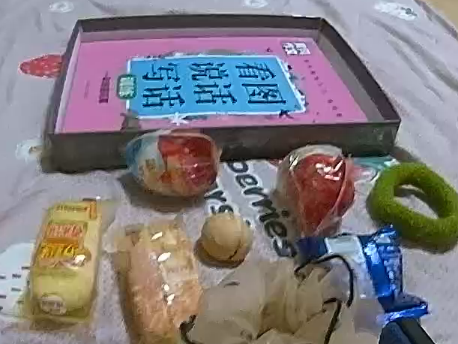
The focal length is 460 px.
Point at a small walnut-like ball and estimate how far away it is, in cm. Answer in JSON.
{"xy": [224, 238], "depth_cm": 28.8}
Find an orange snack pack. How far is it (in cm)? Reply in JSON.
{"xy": [159, 291], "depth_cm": 25.2}
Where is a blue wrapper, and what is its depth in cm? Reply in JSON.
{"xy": [378, 273], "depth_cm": 25.3}
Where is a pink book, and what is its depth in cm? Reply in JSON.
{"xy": [210, 86], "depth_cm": 46.3}
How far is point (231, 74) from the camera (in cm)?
48.2
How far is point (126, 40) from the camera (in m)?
0.535
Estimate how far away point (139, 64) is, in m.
0.496
